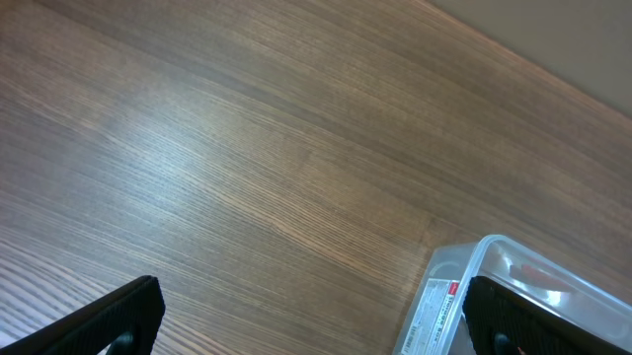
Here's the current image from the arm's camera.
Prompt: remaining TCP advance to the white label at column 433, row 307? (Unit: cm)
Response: 14.9

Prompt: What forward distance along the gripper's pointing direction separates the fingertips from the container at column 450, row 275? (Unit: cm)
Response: 16.0

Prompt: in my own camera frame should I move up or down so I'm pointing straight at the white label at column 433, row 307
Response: down

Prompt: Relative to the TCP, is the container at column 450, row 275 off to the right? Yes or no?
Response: Yes

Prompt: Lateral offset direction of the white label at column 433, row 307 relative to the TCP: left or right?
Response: right

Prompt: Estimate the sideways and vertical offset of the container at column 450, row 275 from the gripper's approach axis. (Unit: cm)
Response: 12.8 right, 14.2 down

